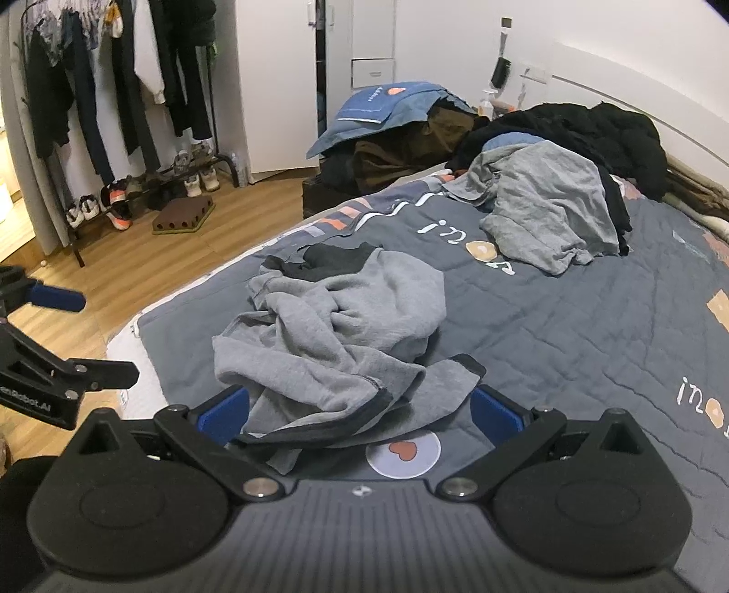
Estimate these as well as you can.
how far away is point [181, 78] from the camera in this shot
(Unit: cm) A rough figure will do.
121 cm

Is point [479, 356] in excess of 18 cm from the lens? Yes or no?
Yes

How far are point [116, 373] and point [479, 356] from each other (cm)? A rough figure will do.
39 cm

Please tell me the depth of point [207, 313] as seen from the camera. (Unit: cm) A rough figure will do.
46 cm

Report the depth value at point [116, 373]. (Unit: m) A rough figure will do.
0.17 m

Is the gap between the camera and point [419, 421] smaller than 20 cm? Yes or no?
No

